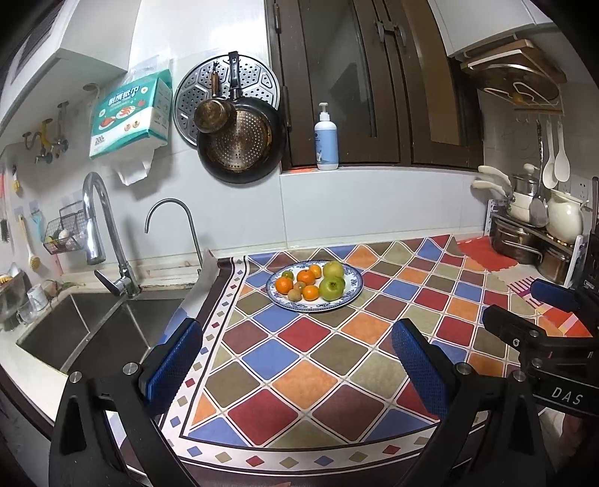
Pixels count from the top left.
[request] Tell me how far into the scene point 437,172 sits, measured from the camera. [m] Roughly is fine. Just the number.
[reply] 0.57
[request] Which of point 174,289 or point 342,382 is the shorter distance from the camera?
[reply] point 342,382
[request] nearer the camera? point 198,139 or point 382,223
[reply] point 198,139
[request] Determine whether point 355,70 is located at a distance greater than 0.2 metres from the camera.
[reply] Yes
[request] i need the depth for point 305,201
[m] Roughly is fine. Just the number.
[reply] 0.60
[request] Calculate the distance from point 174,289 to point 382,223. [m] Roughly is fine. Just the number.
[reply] 0.63
